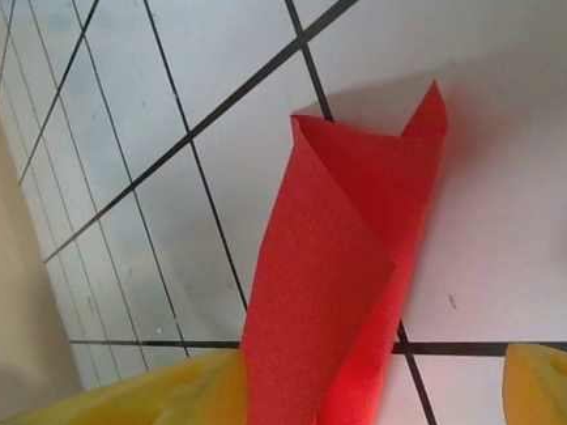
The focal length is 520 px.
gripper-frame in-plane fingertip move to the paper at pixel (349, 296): left by 6 millimeters, then down by 21 millimeters
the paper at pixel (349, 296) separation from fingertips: 53 millimeters
